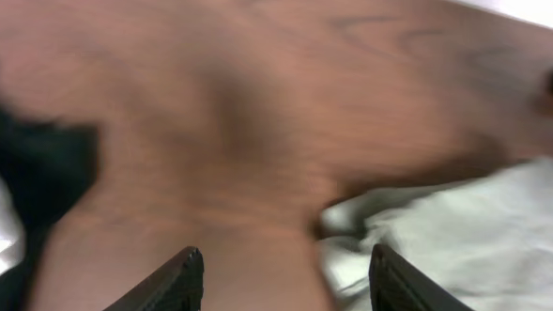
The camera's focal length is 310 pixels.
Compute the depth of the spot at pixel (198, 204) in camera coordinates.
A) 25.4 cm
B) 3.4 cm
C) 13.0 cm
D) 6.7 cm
A
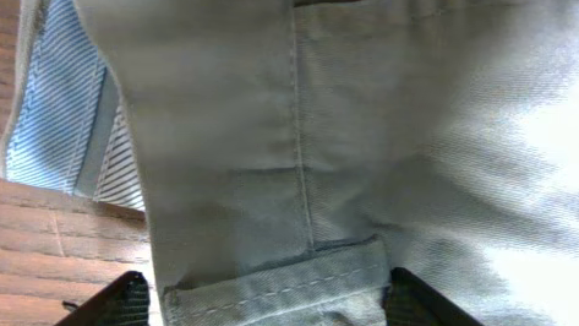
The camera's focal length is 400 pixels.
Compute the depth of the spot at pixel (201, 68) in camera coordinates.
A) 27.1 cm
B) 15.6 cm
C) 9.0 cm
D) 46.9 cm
C
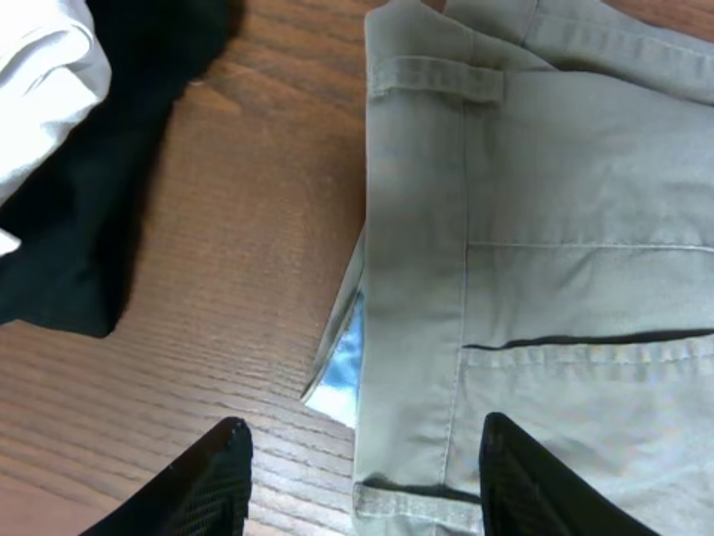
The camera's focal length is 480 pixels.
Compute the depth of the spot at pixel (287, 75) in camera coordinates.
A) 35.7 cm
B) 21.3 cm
B
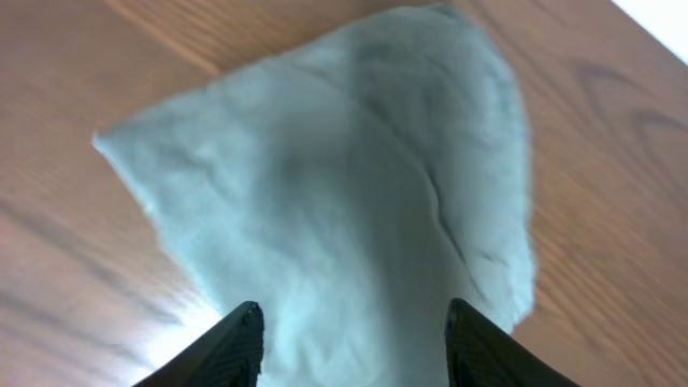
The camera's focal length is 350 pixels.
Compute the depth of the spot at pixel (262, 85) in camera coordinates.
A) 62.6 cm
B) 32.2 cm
B
